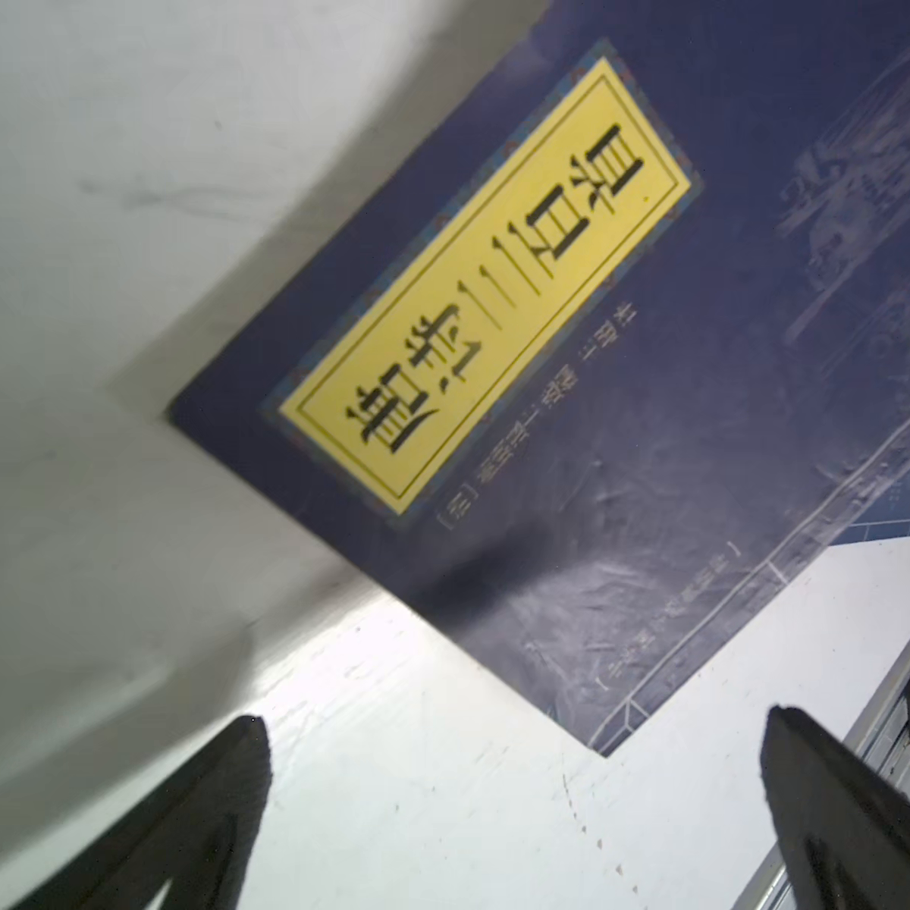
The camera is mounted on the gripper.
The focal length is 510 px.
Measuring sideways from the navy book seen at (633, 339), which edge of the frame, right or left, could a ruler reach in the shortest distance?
right
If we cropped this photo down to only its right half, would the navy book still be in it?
yes
